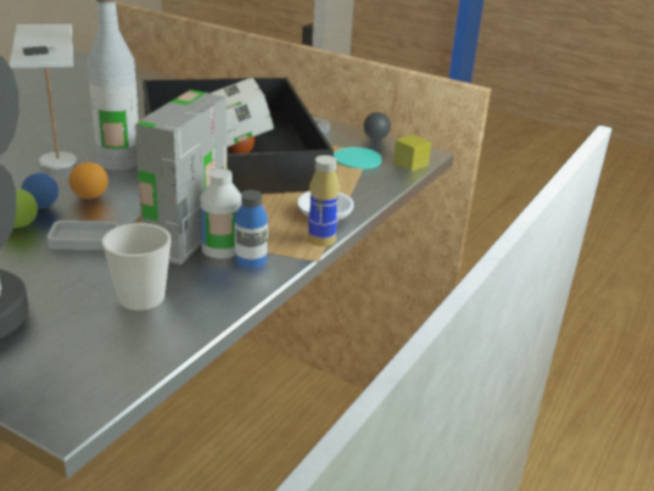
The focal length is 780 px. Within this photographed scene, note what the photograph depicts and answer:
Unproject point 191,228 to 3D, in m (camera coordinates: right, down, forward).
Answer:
(-0.197, -0.025, 1.140)

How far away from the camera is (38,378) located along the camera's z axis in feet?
2.958

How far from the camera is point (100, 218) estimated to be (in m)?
1.239

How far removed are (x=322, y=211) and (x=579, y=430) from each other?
3.937 ft

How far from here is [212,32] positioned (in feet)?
6.212

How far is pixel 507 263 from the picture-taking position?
997 millimetres

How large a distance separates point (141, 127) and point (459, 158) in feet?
2.731

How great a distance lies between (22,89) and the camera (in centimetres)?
172.6

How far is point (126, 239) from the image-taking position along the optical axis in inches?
41.14

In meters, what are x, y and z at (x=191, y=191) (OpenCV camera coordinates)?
(-0.192, -0.076, 1.115)

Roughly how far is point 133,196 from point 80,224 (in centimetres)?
13.7

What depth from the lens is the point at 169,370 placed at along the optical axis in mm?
925

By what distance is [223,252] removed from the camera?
3.771 feet

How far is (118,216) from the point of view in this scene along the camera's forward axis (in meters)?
1.250

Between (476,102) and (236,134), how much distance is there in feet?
1.740

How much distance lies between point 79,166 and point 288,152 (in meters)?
0.338

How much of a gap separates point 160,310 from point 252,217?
0.600 feet

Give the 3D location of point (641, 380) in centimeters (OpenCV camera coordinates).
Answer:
(89.9, 38.7, 221.1)
